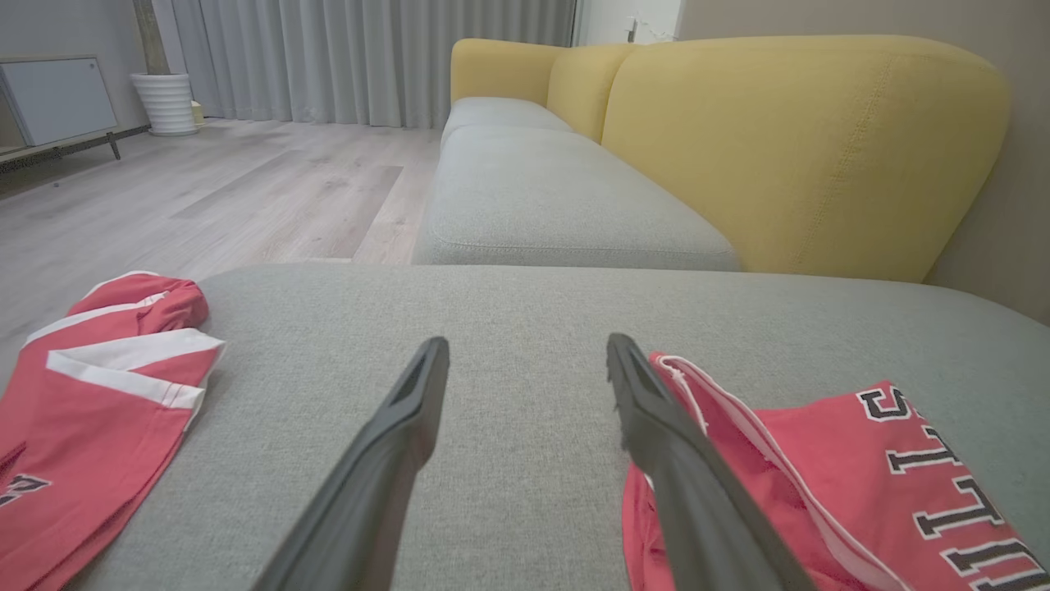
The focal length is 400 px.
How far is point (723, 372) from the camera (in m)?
0.311
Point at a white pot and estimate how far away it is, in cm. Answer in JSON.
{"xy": [162, 89], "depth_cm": 243.7}
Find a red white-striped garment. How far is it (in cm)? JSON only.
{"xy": [100, 403], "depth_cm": 21.6}
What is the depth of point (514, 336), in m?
0.334
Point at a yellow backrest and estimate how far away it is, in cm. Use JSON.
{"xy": [822, 138], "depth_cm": 59.1}
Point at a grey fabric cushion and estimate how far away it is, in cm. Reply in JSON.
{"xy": [541, 202], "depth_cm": 71.2}
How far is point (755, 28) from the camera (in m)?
1.171
